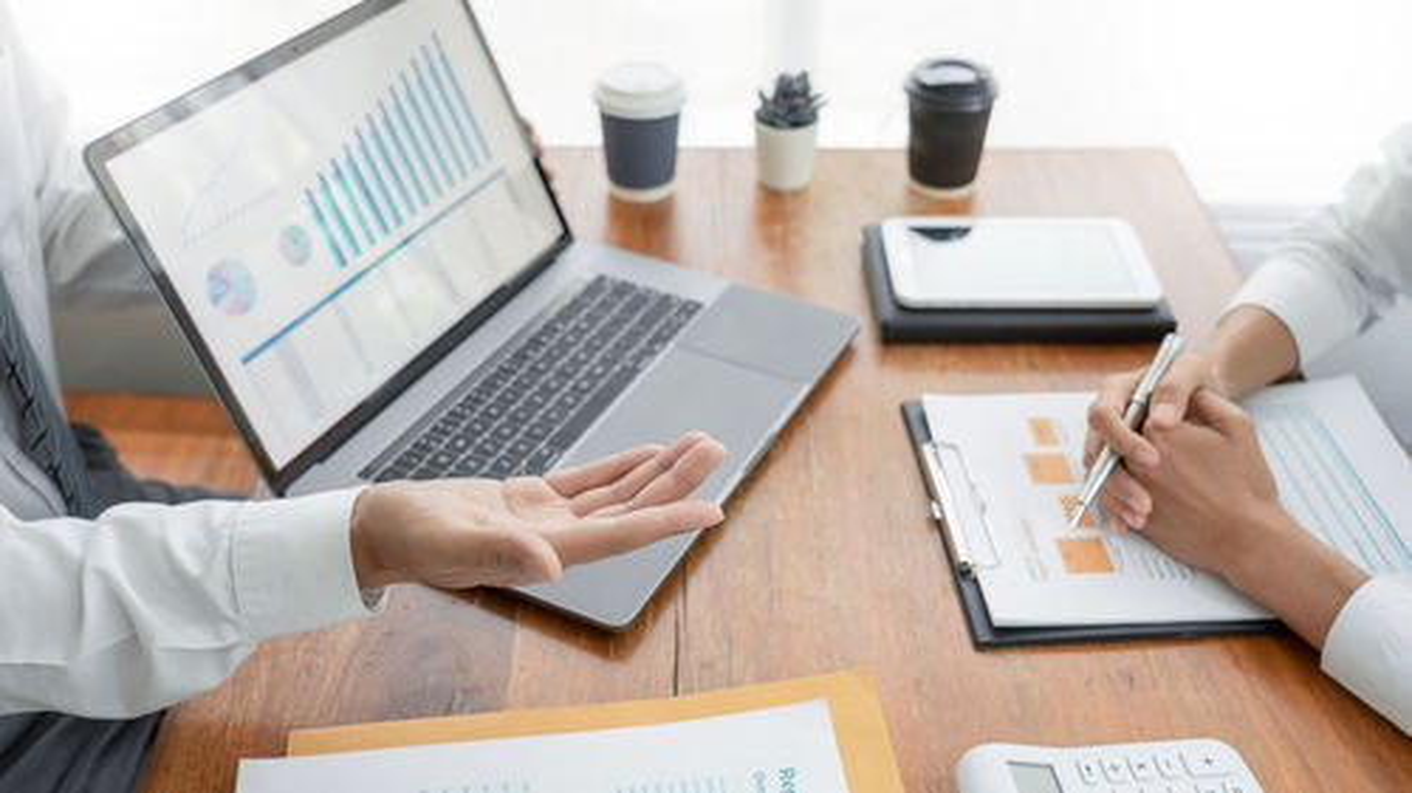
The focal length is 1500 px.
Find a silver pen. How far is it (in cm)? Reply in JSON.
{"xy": [1131, 424], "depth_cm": 96.5}
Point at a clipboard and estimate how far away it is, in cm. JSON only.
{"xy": [984, 551], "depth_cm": 90.3}
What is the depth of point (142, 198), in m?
0.859
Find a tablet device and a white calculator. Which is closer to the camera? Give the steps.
Tablet device: pixel (1018, 263), depth ≈ 112.4 cm
White calculator: pixel (1105, 769), depth ≈ 77.6 cm
Depths: 77.6 < 112.4
Closer: white calculator
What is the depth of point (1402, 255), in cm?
107.1
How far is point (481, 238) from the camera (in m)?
1.076
